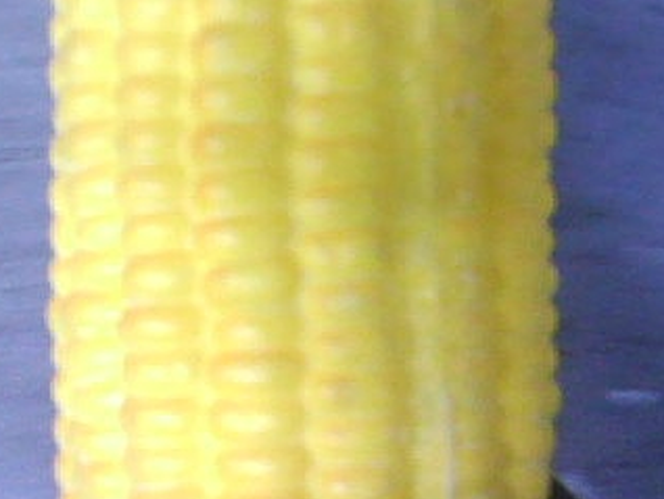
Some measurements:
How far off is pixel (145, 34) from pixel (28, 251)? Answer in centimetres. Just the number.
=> 12.2
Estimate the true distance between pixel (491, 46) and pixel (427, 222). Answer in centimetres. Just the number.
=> 1.8
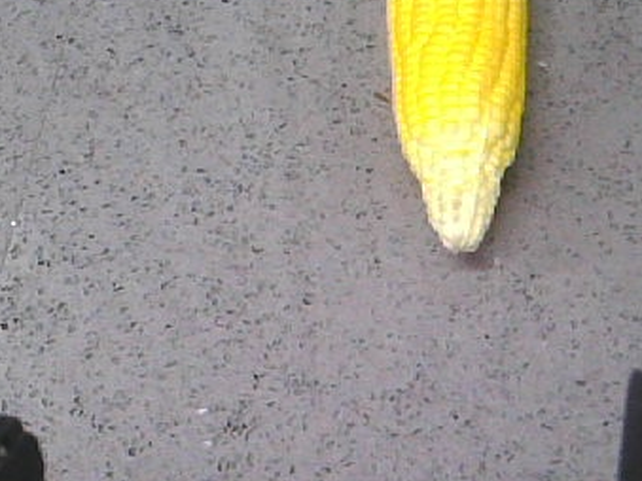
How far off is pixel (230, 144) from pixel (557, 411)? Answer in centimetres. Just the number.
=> 14.5
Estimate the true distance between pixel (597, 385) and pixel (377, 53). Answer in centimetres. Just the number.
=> 15.0
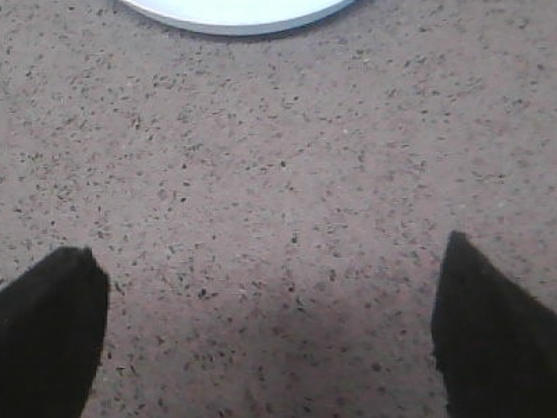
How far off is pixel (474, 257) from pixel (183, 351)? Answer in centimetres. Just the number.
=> 16.7
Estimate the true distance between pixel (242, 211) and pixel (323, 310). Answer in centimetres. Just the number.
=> 5.1
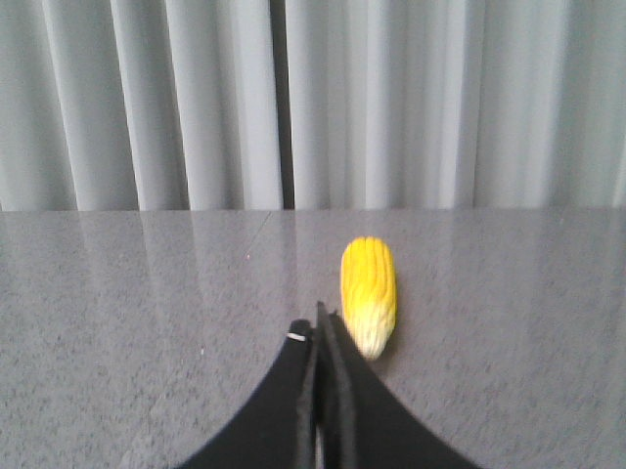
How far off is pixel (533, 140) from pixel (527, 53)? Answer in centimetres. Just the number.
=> 12.3
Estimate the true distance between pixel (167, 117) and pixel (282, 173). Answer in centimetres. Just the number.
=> 20.4
